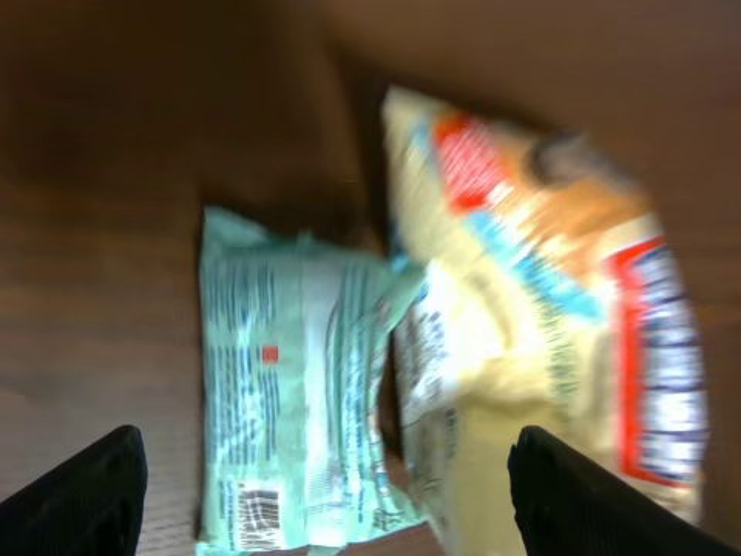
how far to the green packet from the fingertips
No need to be exact.
0.07m
